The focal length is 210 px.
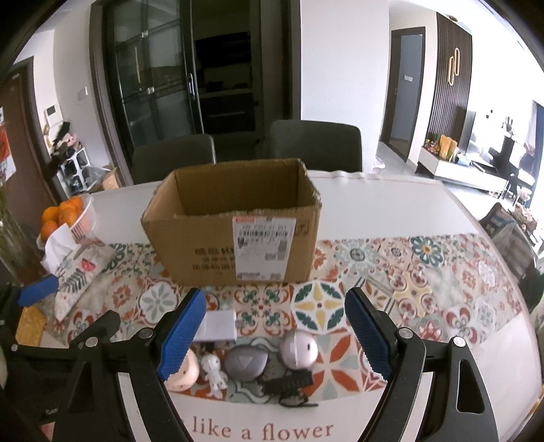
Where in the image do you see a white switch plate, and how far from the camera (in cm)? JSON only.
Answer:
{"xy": [219, 326], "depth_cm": 27.2}

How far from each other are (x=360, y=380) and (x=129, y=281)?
1.460 ft

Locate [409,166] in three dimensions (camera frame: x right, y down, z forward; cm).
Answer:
(189.9, -95.6, 240.7)

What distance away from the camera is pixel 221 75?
1.946 meters

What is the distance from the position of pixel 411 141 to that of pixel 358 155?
2.391 meters

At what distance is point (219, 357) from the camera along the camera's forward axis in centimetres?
25.4

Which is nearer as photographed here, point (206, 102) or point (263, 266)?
point (263, 266)

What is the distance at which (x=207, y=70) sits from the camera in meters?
1.868

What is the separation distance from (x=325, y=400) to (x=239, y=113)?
2.862 metres

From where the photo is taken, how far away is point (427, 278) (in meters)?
0.328

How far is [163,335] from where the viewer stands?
0.234ft

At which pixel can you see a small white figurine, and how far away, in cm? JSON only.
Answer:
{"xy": [214, 371], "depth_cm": 22.1}

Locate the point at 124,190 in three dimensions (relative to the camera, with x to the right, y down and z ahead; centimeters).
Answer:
(-55.5, -16.3, 61.9)

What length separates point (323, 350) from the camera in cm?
25.9

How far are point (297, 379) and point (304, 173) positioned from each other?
11.18 inches

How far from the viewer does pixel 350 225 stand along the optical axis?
1.464 feet

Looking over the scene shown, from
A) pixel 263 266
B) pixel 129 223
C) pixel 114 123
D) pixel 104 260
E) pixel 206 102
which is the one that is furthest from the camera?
pixel 206 102

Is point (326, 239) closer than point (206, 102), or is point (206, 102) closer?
point (326, 239)

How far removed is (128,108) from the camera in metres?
1.148

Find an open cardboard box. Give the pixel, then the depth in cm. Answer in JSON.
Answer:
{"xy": [234, 235], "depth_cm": 25.7}
